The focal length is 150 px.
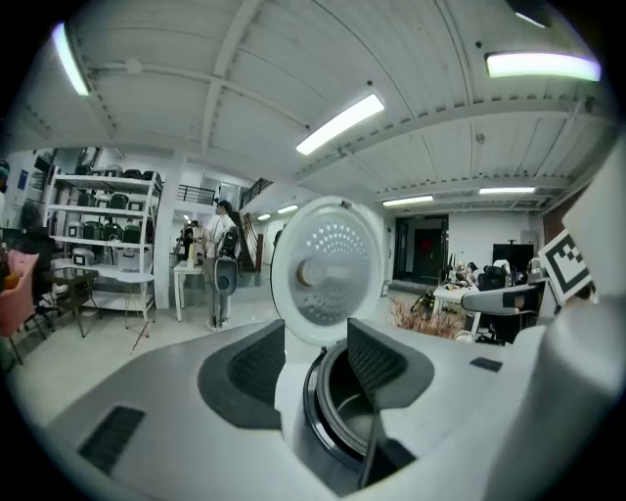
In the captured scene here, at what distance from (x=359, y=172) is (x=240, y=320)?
3457mm

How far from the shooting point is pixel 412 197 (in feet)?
9.10

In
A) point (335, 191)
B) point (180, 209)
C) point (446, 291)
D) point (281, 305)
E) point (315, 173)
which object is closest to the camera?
point (281, 305)

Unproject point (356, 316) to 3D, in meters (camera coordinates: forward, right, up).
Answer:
(0.294, 0.086, -0.145)

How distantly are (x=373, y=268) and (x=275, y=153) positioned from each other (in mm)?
2843

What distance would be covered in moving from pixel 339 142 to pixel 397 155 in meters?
1.01

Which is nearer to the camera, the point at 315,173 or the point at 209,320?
the point at 209,320

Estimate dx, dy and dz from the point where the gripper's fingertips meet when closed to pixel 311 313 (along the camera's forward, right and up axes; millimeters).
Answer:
(122, -16, -54)

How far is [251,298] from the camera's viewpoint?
110.47 inches

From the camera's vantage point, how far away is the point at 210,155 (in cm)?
201.8

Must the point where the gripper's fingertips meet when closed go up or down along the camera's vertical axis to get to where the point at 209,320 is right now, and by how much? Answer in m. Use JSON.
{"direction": "down", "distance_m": 0.903}

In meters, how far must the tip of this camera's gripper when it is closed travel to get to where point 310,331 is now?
0.13

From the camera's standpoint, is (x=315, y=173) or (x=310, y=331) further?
(x=315, y=173)

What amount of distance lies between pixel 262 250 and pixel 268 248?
0.34 metres

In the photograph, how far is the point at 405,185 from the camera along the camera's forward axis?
3.02 meters

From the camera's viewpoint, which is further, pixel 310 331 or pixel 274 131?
pixel 274 131

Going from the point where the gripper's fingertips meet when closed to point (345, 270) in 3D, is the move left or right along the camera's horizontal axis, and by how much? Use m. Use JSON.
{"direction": "right", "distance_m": 0.049}

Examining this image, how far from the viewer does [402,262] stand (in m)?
4.62

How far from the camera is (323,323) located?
9.58 inches

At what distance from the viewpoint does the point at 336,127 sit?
1.29 meters

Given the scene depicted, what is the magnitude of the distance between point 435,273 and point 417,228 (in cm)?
162.1

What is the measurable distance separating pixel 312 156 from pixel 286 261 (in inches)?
109.91

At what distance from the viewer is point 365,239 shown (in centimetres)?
31.4

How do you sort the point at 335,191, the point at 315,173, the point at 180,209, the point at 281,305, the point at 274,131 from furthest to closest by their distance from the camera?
1. the point at 180,209
2. the point at 335,191
3. the point at 315,173
4. the point at 274,131
5. the point at 281,305

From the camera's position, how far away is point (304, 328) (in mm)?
211

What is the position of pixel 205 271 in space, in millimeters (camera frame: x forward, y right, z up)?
(1612, -1404, -289)

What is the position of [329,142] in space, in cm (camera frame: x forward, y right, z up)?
(202.3, 19.9, 167.6)
